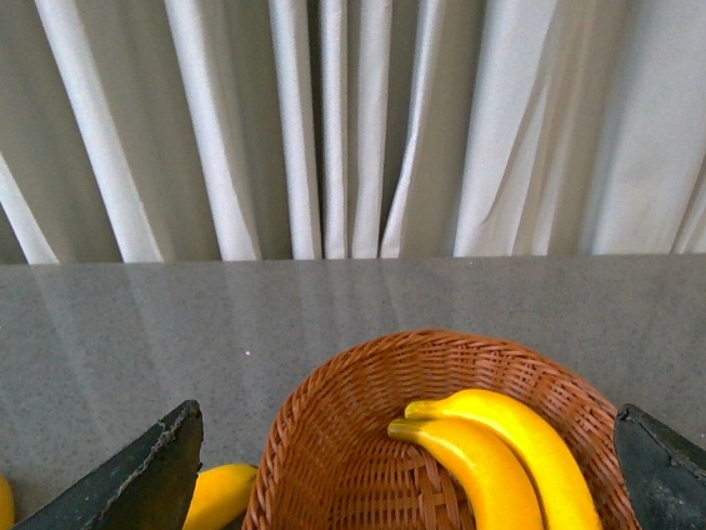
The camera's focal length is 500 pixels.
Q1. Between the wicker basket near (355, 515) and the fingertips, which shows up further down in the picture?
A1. the wicker basket near (355, 515)

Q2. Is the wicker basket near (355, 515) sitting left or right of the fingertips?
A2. left

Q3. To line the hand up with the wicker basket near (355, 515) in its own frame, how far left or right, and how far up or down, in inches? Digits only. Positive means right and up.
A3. (-0.7, -8.7)

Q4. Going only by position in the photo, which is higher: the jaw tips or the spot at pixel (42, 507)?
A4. the jaw tips

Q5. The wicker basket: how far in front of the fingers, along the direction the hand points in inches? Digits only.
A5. 5.7

